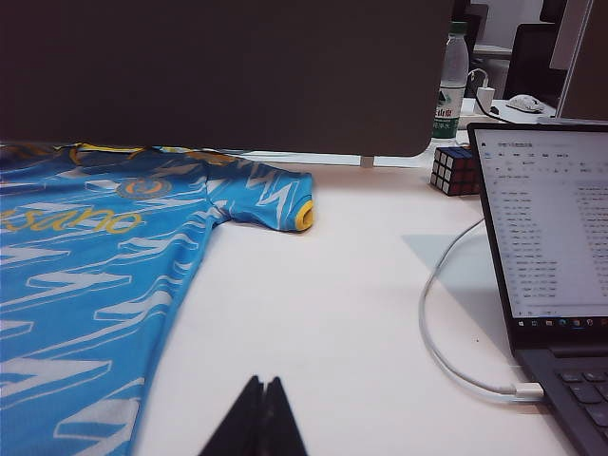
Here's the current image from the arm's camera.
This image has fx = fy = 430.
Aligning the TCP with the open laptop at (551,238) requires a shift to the right.
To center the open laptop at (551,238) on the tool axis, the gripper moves 20.5 centimeters right and 11.6 centimeters down.
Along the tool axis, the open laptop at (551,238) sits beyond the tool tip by 24.5 centimeters.
